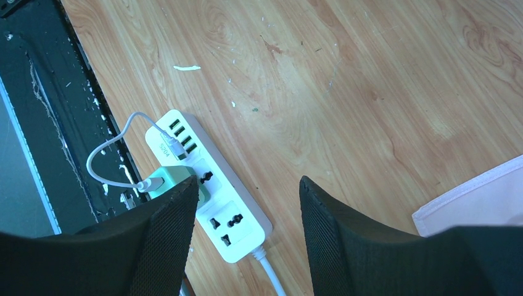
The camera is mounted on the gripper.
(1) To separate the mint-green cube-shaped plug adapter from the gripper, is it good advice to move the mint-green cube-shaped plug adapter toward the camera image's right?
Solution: No
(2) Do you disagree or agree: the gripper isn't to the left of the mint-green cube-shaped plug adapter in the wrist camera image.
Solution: Agree
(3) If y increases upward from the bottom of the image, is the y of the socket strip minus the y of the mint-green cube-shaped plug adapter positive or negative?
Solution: Negative
